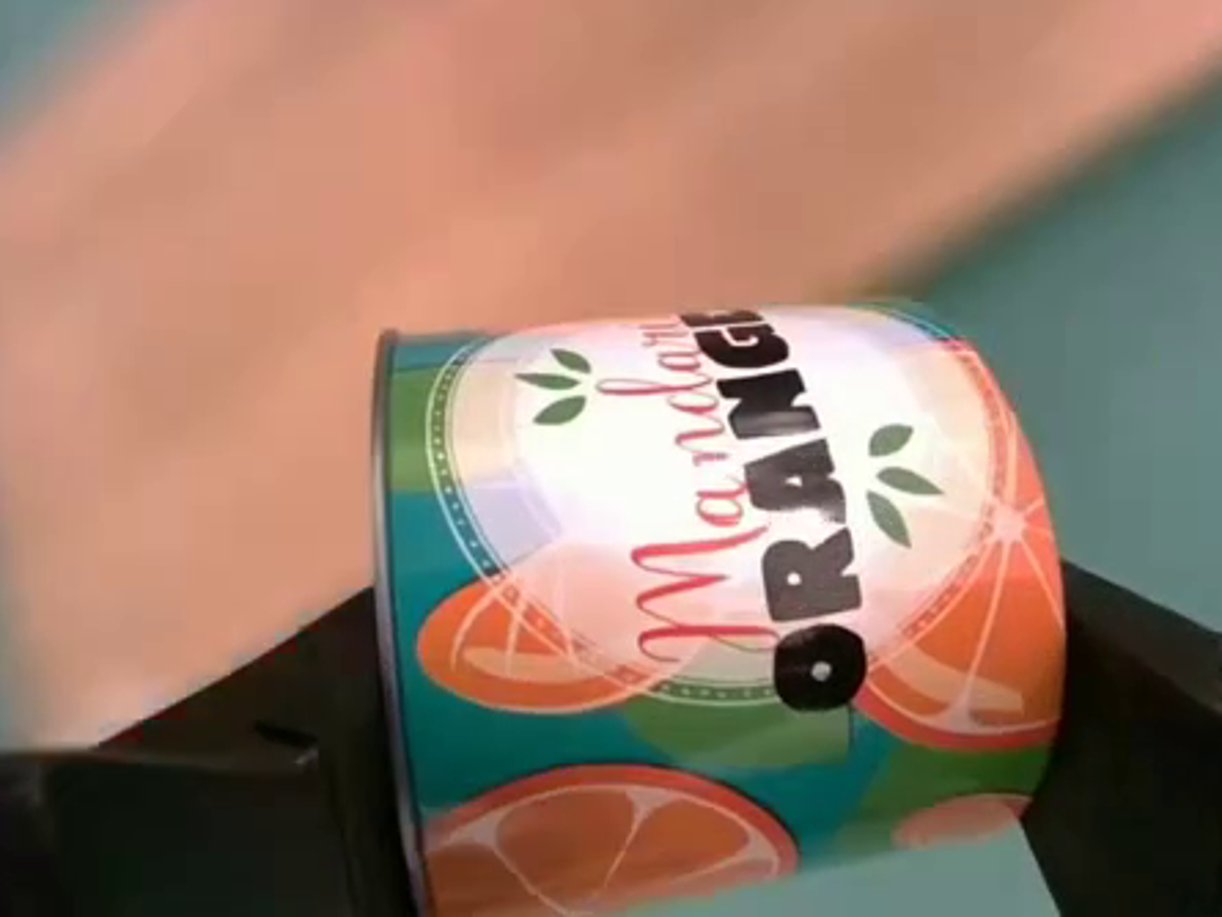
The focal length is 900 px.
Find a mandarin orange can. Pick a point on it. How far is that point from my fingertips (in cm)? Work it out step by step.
Where the fingertips would meet: at (755, 576), depth ~ 10.9 cm
Mandarin orange can: at (712, 605), depth ~ 7.4 cm
Forward = object depth - fingertip depth = 7.4 - 10.9 = -3.5 cm
Right of the fingertips ~ -0.7 cm
Down from the fingertips ~ -0.3 cm
Distance = sqrt(forward**2 + right**2 + down**2) = sqrt((-3.5)**2 + (-0.7)**2 + (-0.3)**2) = 3.6 cm
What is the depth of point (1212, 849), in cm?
6.4
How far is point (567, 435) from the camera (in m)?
0.079
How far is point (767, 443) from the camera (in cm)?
8.1
